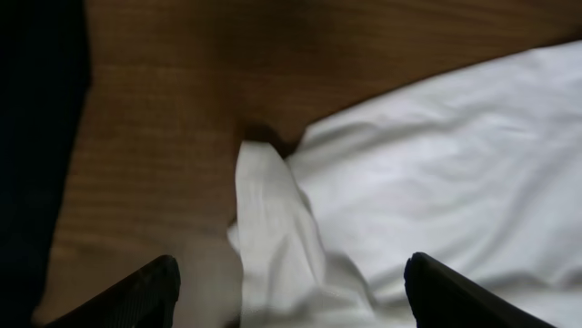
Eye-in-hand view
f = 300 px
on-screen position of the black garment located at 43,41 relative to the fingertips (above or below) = above
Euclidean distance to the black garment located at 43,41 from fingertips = 245 millimeters
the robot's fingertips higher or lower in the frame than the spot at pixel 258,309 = higher
